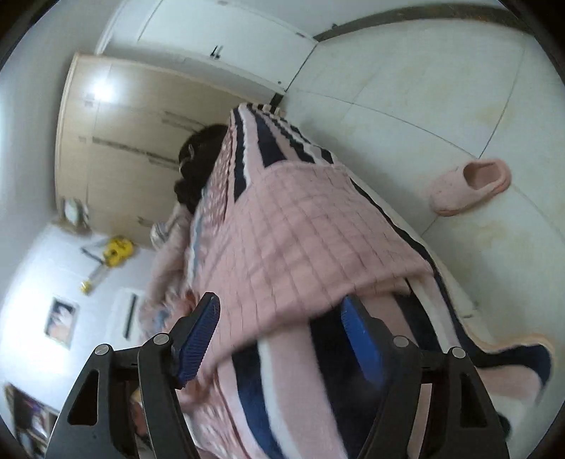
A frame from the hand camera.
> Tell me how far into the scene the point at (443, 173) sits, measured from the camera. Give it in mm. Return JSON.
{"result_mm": 508}
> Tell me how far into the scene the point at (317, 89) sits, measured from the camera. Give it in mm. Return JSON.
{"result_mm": 1494}
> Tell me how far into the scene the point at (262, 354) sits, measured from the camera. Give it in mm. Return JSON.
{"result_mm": 125}
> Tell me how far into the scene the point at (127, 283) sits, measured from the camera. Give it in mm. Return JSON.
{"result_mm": 1956}
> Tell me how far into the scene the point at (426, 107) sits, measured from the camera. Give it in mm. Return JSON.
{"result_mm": 591}
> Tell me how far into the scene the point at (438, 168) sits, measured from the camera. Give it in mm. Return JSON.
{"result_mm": 526}
